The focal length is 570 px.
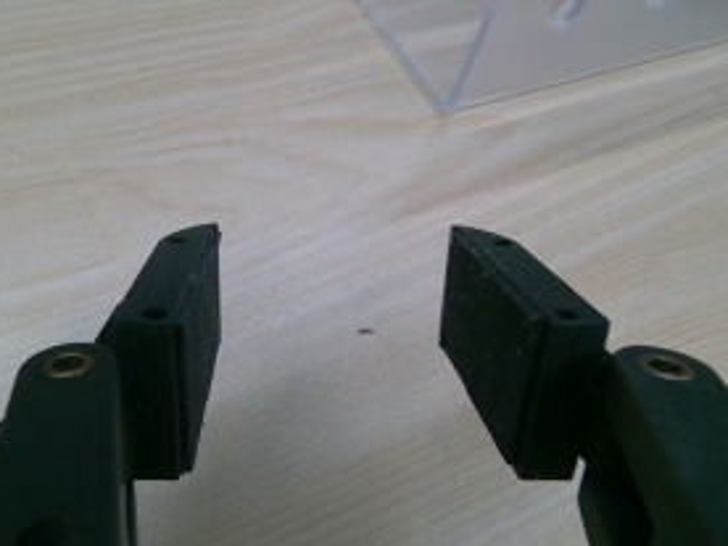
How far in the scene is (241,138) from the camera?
0.542 ft

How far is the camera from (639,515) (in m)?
0.07

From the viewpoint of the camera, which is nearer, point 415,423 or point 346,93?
point 415,423

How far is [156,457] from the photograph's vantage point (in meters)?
0.08

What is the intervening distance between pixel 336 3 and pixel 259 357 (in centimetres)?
14.2

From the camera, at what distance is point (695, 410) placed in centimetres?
6.8

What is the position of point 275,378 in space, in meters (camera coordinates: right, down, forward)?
(-0.021, 0.024, 0.130)

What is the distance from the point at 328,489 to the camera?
0.12 m

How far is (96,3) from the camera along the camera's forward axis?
18.2cm

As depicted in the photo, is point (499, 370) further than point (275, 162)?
No

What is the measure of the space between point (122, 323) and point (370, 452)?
7.2cm

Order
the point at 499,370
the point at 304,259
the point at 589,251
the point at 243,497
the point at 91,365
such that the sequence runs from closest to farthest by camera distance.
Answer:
the point at 91,365 → the point at 499,370 → the point at 243,497 → the point at 304,259 → the point at 589,251

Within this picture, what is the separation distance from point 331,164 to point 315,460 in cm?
8.5

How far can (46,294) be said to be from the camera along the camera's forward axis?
5.00 inches

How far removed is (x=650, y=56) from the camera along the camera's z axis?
0.730 ft

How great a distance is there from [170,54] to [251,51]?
2.7 cm

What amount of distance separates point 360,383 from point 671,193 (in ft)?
0.41

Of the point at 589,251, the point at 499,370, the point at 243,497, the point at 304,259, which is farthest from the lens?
the point at 589,251

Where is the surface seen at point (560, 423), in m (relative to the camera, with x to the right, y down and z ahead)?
(0.027, 0.021, 0.083)

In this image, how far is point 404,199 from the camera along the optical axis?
0.548 feet

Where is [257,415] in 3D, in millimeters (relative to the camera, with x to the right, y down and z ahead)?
(-24, 32, 125)

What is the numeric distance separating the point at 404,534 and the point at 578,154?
0.13m

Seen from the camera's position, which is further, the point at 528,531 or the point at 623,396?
the point at 528,531
